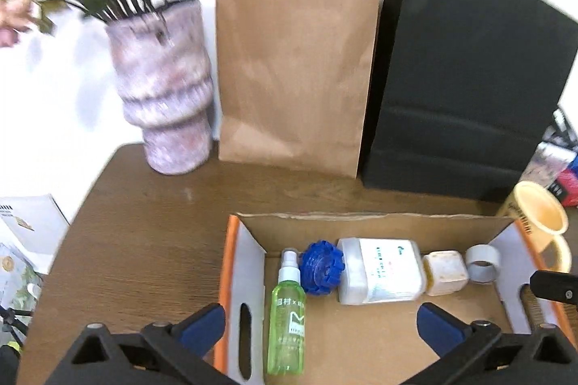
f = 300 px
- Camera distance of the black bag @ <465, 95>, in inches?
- 12.3 in
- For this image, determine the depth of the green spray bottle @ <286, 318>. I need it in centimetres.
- 26.0 cm
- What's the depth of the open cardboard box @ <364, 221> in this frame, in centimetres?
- 30.6 cm
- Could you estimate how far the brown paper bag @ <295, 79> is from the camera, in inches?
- 13.6 in
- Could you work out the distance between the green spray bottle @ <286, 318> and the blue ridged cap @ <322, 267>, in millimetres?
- 62 mm
